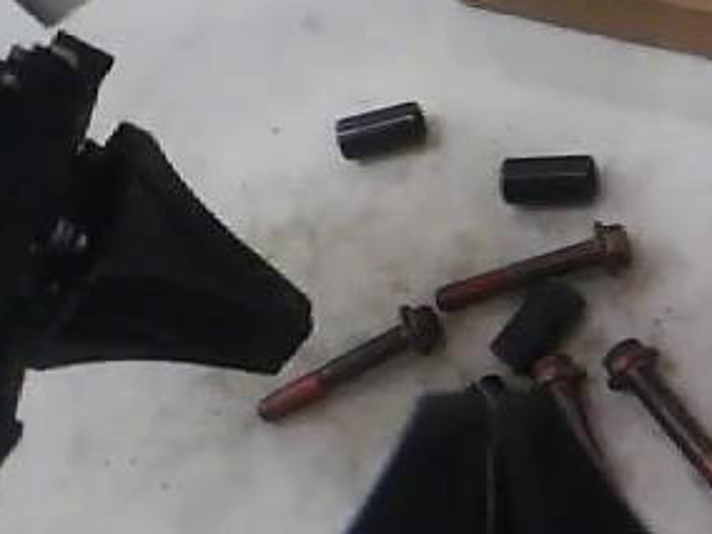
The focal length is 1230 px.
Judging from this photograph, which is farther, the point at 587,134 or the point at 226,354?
the point at 587,134

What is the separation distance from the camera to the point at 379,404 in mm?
455

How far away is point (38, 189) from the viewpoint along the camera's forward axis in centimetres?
30.9

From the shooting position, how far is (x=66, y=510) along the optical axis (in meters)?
0.492

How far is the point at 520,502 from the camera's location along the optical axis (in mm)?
96

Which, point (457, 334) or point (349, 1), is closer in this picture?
point (457, 334)

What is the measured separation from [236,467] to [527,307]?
0.124m

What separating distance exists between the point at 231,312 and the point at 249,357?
1.8 centimetres

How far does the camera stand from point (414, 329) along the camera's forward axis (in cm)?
44.7

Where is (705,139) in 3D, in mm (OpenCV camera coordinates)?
(129, -47, 444)

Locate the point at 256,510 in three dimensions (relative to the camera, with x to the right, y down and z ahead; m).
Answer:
(-0.034, 0.086, 0.458)

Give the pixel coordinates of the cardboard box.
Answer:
(615,8)

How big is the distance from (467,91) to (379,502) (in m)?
0.414

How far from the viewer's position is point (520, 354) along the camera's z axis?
16.74 inches

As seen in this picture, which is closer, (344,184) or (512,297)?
(512,297)

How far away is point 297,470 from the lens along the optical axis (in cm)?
45.8

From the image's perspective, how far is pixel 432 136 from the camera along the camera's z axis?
49.5 centimetres

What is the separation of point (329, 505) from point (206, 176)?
15.9cm
